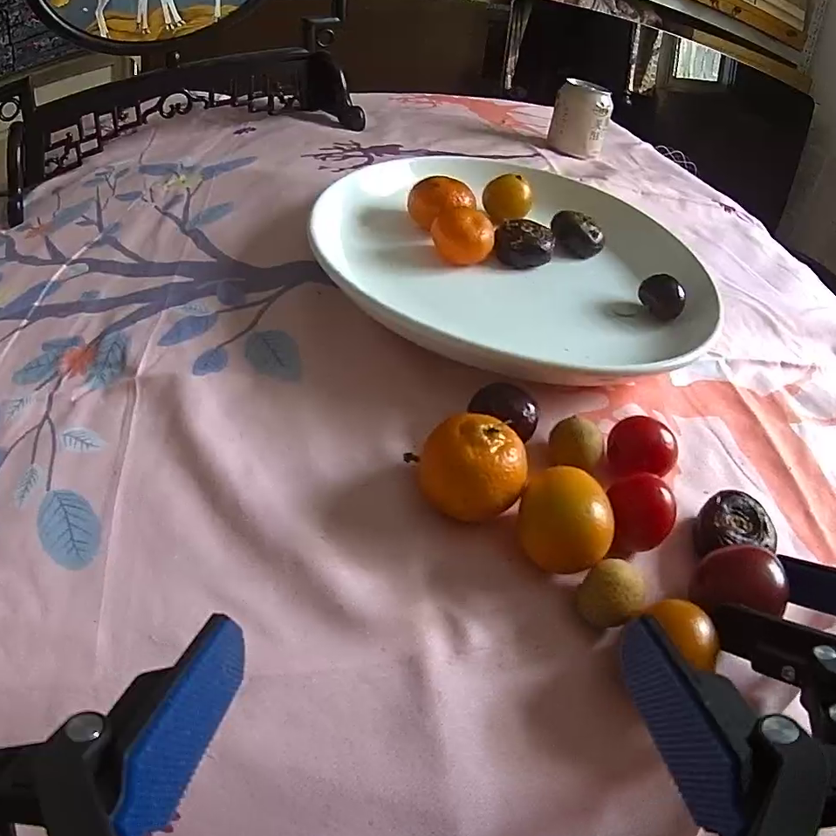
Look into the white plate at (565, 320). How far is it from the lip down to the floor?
Roughly 3cm.
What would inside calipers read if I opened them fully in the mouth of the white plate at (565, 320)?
Roughly 25cm.
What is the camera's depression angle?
Roughly 46 deg.
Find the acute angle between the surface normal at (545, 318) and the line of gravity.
Roughly 0 deg.
